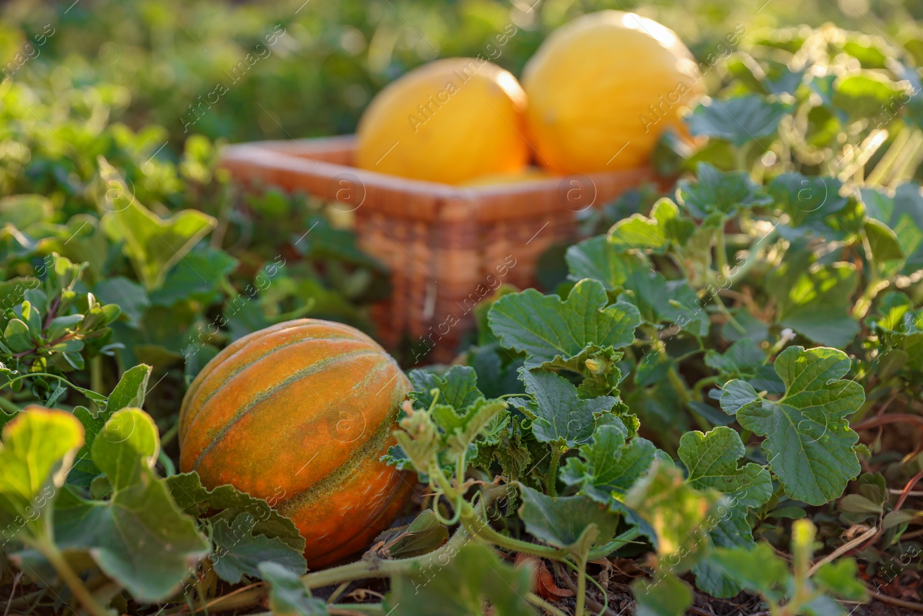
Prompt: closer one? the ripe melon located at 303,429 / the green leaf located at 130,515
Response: the green leaf

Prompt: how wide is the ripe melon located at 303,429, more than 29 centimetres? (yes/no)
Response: no

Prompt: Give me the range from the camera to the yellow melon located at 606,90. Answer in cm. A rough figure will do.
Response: ~107 centimetres

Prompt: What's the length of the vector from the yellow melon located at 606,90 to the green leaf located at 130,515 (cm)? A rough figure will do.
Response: ~65 centimetres

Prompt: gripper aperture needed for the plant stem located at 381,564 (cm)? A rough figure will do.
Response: ~1 centimetre

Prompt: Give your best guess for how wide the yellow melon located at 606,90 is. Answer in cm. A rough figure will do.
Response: ~17 centimetres

